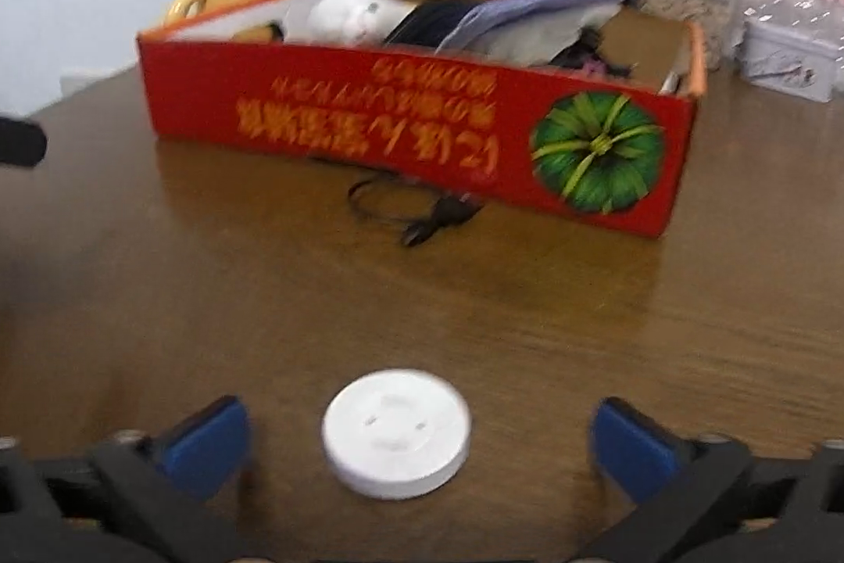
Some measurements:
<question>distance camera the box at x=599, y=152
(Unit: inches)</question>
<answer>Approx. 9.4in</answer>
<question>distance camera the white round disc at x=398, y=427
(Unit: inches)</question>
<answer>Approx. 6.1in</answer>
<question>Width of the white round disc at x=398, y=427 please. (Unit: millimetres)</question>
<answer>Approx. 40mm</answer>
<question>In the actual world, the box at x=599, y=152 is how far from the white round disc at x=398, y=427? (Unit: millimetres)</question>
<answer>Approx. 150mm</answer>
